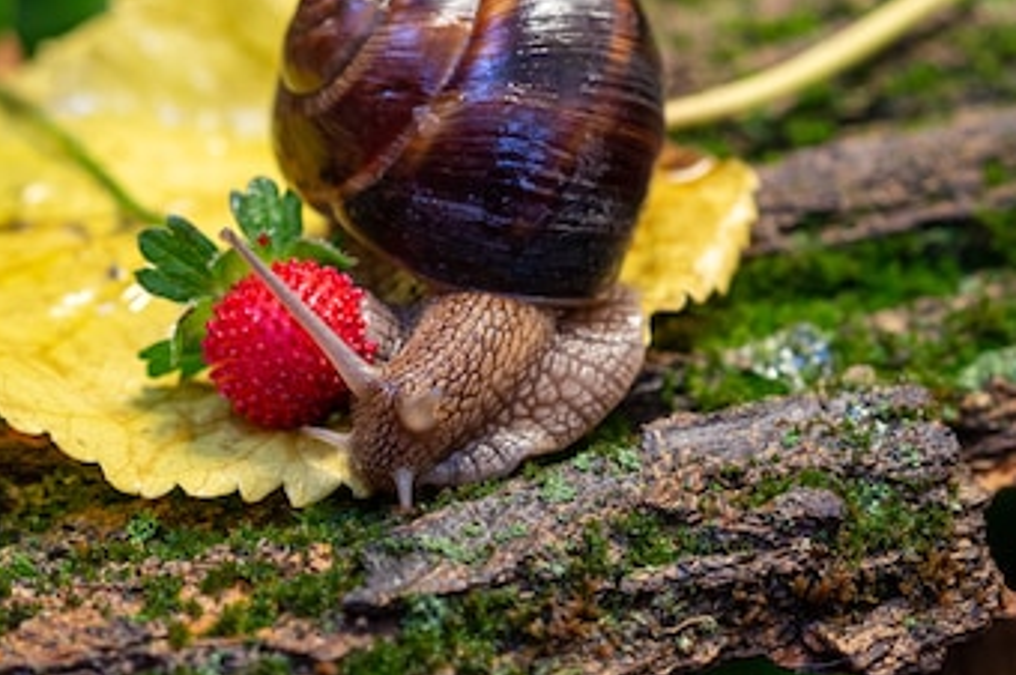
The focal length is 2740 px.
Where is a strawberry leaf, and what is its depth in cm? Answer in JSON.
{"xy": [219, 267], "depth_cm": 25.7}
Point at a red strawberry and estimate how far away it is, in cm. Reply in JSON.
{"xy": [282, 347], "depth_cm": 25.2}
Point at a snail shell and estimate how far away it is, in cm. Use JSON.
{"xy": [476, 106], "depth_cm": 25.7}
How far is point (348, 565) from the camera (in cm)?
24.7
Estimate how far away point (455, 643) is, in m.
0.24
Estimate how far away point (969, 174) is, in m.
0.29
